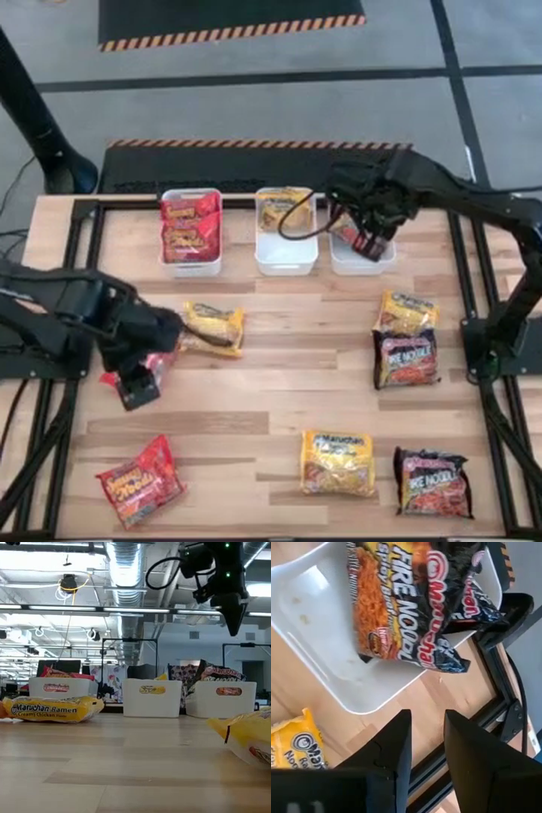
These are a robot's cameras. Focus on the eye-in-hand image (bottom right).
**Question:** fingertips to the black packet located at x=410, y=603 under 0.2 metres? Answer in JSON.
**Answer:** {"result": true}

